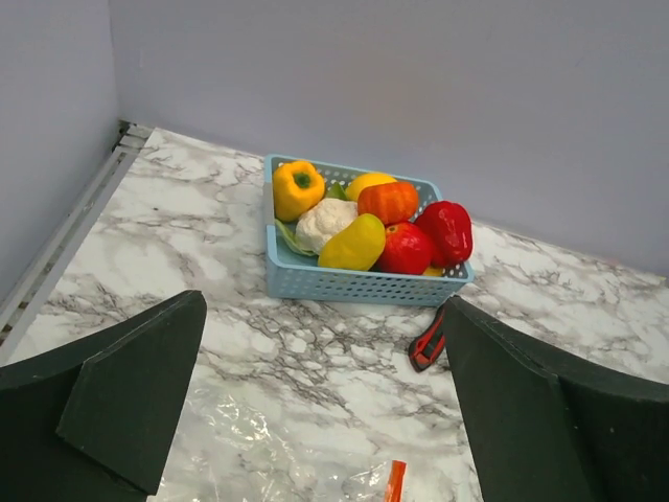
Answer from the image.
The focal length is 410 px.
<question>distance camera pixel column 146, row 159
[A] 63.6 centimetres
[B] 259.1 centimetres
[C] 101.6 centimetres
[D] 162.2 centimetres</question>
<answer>A</answer>
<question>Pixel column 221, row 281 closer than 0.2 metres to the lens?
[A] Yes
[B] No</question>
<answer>B</answer>
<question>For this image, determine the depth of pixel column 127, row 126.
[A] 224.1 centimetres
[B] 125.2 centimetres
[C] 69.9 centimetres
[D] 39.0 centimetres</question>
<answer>C</answer>
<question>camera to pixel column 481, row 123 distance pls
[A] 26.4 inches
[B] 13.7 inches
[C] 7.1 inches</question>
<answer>A</answer>
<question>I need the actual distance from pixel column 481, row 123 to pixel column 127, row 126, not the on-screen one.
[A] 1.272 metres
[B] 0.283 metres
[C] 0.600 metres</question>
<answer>C</answer>
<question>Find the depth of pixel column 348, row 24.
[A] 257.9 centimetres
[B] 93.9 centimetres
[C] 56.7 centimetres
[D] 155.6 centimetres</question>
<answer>C</answer>
